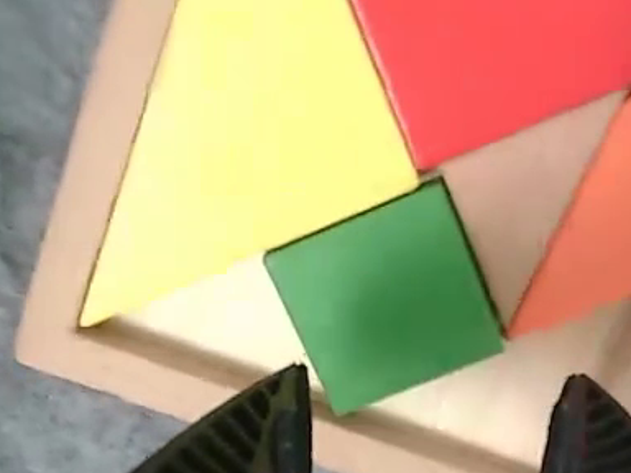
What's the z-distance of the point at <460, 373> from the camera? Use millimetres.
150 mm

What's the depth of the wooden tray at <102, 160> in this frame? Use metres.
0.138 m

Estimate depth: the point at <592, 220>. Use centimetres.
13.5 cm

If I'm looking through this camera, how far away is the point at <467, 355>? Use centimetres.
14.3 cm

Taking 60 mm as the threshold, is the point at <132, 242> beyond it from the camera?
yes

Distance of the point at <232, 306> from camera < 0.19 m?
yes

